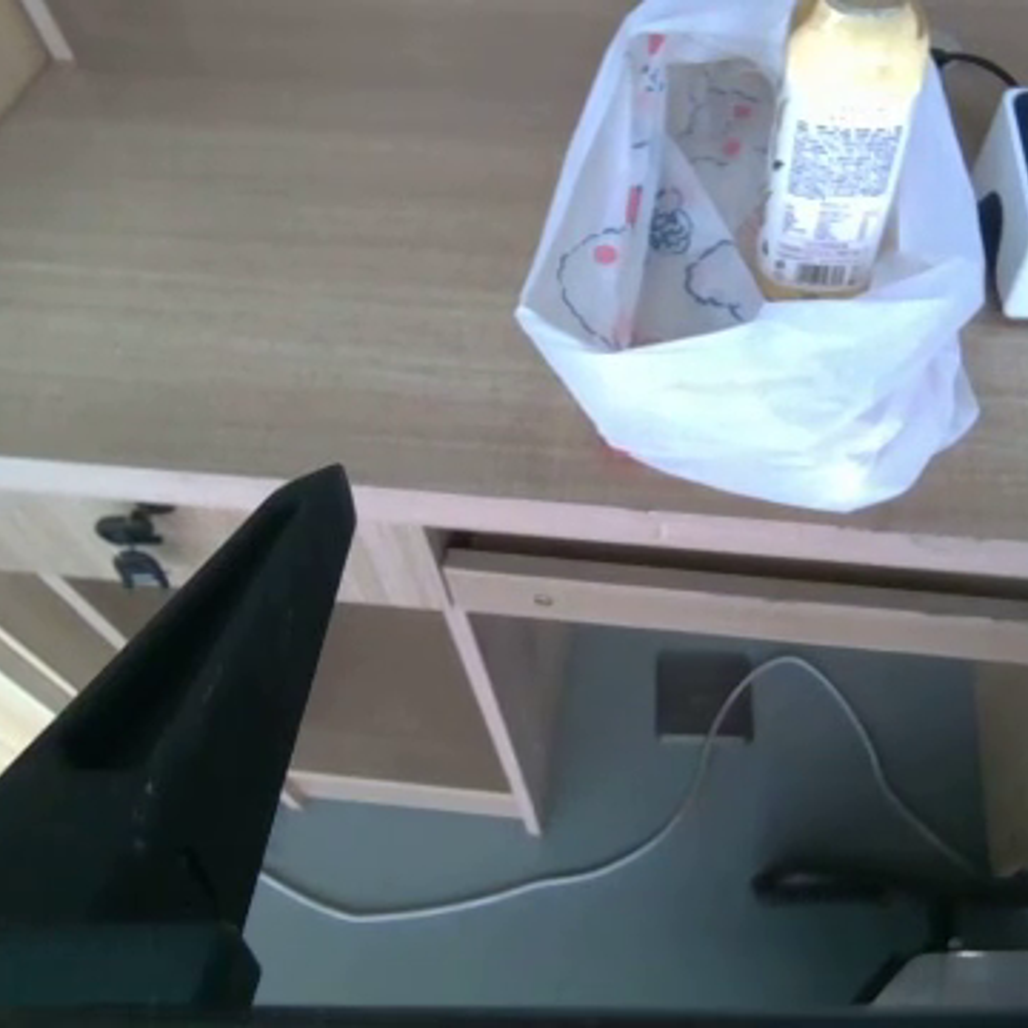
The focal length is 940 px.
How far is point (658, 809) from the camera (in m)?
1.023
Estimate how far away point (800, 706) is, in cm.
108.6
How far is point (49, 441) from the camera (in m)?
0.434
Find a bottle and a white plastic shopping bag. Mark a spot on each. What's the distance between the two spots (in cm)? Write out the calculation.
Bottle: at (858, 52), depth: about 37.3 cm
White plastic shopping bag: at (792, 401), depth: about 35.8 cm
Gap across the image: about 14.6 cm
Depth gap = 37.3 - 35.8 = 1.5 cm
Total distance = sqrt(gap across the image^2 + depth gap^2) = sqrt(14.6^2 + 1.5^2) = 14.7 cm
